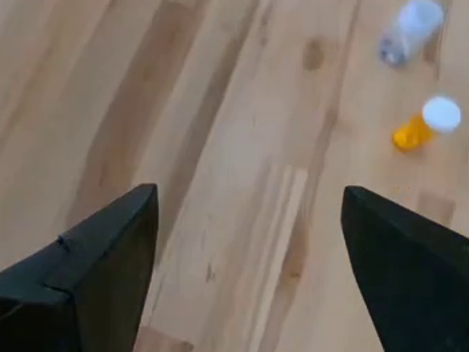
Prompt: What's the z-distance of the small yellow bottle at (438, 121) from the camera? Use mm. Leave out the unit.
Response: 324

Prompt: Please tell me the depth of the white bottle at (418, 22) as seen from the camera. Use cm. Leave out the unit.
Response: 36.0

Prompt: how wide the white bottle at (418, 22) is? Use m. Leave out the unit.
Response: 0.032

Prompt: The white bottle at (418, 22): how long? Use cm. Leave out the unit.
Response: 7.0

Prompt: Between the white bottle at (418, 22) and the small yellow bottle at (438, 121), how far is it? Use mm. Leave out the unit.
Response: 91

